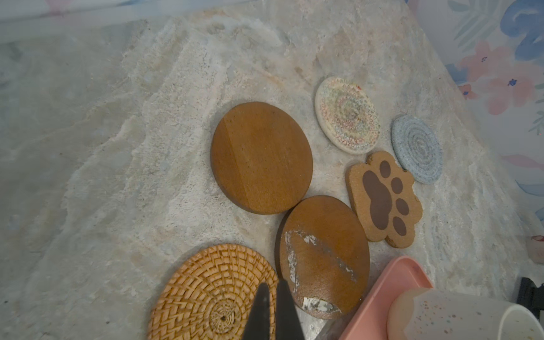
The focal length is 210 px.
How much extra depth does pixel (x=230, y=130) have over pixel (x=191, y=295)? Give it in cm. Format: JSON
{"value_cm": 4.3}
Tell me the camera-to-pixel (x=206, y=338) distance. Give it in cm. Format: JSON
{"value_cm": 16.0}
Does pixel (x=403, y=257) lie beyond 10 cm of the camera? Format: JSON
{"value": true}
